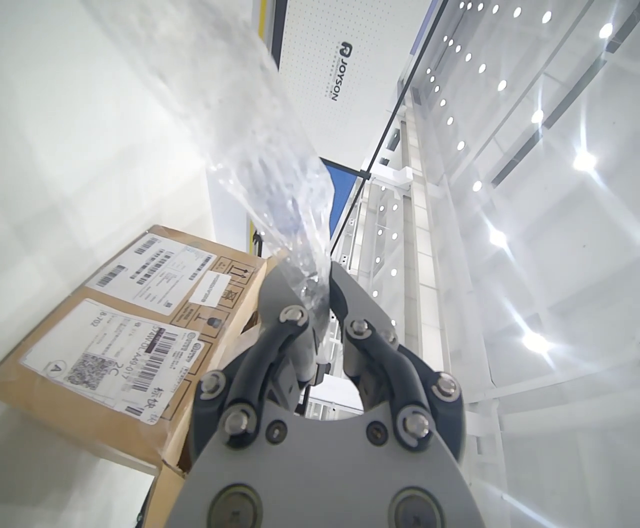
front-most of the surface at x=63, y=277, the surface at x=150, y=138: the surface at x=63, y=277
sensor-to-surface at x=540, y=213 distance: 156.7 in
the surface at x=188, y=187 / the surface at x=63, y=277 distance: 8.3 in
distance from camera to the surface at x=188, y=187: 14.6 in
depth reading for the surface at x=428, y=409: 2.5 in
distance between the surface at x=428, y=409 and the surface at x=584, y=198: 200.2 in
measured depth of the surface at x=255, y=266: 12.4 in
